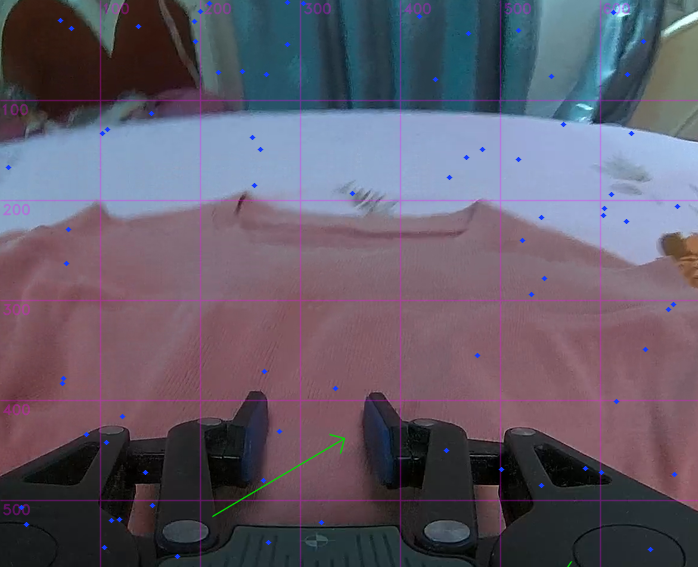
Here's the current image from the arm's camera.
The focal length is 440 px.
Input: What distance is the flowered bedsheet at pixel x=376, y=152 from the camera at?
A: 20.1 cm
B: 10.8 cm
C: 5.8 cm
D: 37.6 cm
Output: D
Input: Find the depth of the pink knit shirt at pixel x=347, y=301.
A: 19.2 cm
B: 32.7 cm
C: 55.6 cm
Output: A
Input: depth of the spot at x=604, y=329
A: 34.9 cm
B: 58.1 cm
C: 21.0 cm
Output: C
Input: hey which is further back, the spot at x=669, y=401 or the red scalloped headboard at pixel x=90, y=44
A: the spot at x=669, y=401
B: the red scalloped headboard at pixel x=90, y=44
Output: B
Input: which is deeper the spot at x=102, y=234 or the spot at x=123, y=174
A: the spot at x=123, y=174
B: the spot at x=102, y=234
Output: A
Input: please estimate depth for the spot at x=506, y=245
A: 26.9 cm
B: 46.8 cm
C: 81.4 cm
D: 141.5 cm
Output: A
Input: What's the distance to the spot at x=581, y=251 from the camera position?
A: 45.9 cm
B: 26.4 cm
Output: B
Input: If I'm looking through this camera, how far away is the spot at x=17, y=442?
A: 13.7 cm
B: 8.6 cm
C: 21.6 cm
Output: A
